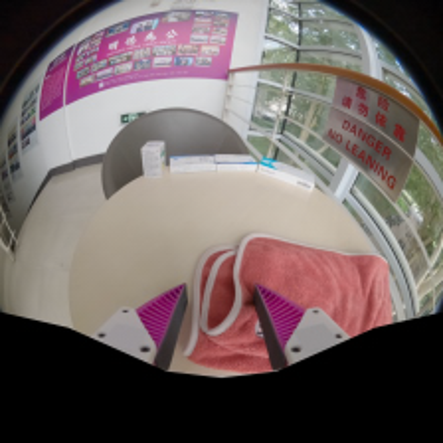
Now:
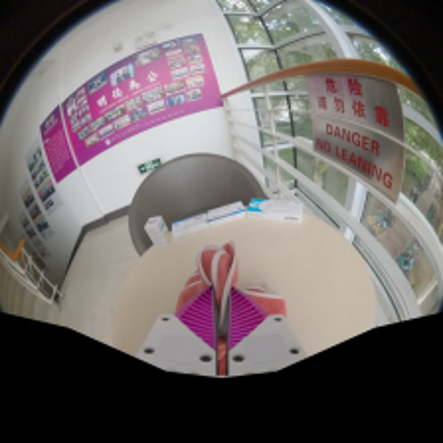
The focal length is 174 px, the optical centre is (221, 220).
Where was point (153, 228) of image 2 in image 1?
[152, 151]
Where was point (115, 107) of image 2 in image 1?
[123, 53]
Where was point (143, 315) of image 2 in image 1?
[120, 262]
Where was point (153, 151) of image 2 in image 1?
[142, 103]
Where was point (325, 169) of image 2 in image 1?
hidden
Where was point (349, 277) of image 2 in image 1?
[358, 251]
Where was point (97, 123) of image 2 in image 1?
[99, 65]
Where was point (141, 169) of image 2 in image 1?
[123, 118]
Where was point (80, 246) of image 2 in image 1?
[42, 190]
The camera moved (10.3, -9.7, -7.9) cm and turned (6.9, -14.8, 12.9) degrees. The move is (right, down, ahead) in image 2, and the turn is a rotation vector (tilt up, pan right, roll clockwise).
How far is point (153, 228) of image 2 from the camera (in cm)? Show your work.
In image 1: (152, 151)
Lens distortion: too large to triangulate
Estimated depth ≈ 44.3 cm
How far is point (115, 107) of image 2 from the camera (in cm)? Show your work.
In image 1: (123, 53)
Lens distortion: too large to triangulate
Estimated depth ≈ 147.1 cm
